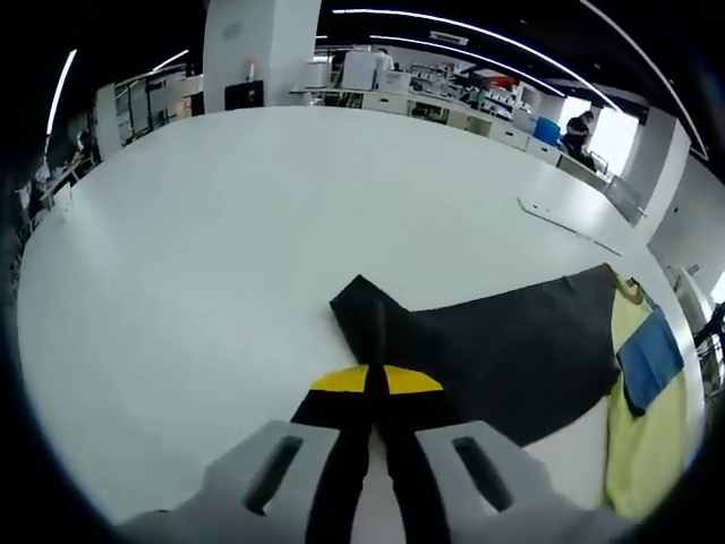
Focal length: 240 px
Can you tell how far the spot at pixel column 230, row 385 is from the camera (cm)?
11.0 cm.
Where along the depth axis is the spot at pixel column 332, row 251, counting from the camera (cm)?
20.0 cm.
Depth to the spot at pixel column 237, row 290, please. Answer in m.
0.159 m.
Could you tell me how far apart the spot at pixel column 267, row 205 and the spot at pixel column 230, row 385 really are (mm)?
193 mm.
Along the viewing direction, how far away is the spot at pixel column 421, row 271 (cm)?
19.5 cm.
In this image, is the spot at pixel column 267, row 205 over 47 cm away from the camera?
No.
